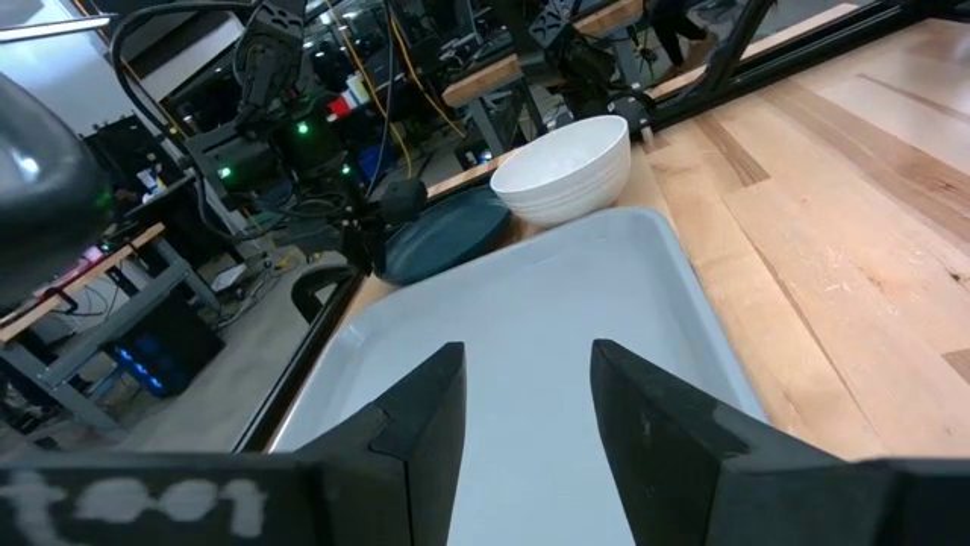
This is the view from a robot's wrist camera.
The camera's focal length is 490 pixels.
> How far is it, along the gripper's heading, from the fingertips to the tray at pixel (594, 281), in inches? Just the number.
11.9
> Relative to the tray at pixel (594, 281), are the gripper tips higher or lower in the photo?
lower
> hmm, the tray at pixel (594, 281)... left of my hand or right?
right
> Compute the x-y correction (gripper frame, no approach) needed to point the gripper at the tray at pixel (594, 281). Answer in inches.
right: 3.2, down: 3.6
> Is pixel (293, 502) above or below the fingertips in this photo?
below
